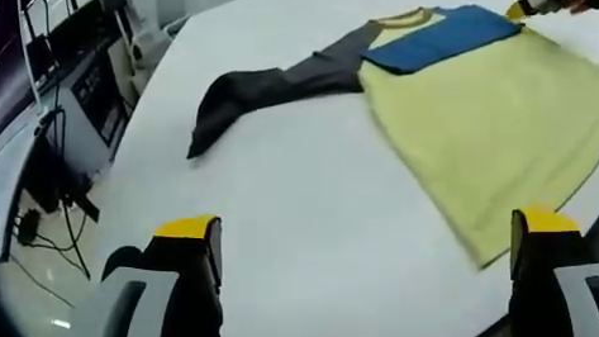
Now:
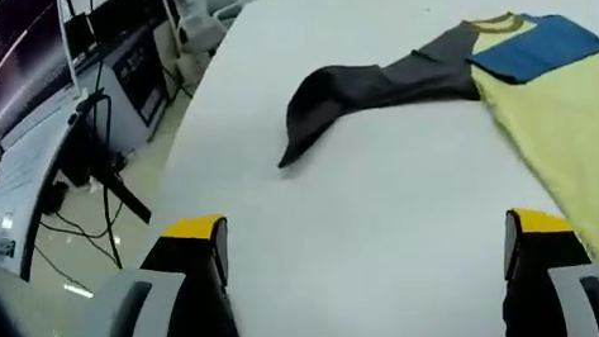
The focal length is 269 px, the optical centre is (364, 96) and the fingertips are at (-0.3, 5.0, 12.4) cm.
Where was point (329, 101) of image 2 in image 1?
[229, 103]
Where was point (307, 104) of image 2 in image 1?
[211, 106]
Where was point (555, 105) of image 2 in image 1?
[441, 91]
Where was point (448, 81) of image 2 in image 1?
[335, 77]
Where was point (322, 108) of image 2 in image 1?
[222, 109]
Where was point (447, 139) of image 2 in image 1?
[324, 129]
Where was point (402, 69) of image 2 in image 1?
[300, 69]
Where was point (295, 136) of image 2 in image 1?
[200, 132]
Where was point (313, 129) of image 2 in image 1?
[215, 127]
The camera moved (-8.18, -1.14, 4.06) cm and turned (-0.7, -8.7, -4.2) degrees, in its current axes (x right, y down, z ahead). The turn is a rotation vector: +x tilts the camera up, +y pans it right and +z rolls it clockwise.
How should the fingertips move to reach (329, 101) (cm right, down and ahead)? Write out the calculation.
Match in image 1: (229, 103)
Lens distortion: too large to triangulate
Depth ≈ 28.7 cm
Right of the camera = (x - centre x) · depth / focal length = (329 - 364) · 28.7 / 269 = -3.7 cm
Down from the camera = (y - centre y) · depth / focal length = (101 - 96) · 28.7 / 269 = 0.5 cm
From the fingertips = (right, down, depth) - fingertips = (-3.7, 0.5, 28.7) - (-0.3, 5.0, 12.4) = (-3.4, -4.5, 16.3) cm
Between the fingers? no
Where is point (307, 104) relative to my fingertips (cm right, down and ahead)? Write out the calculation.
Match in image 1: (211, 106)
Lens distortion: too large to triangulate
Depth ≈ 28.1 cm
Right of the camera ≈ -6.1 cm
Down from the camera ≈ 0.9 cm
From the fingertips = (right, down, depth) - fingertips = (-6.1, 0.9, 28.1) - (-0.3, 5.0, 12.4) = (-5.8, -4.1, 15.7) cm
Between the fingers? no
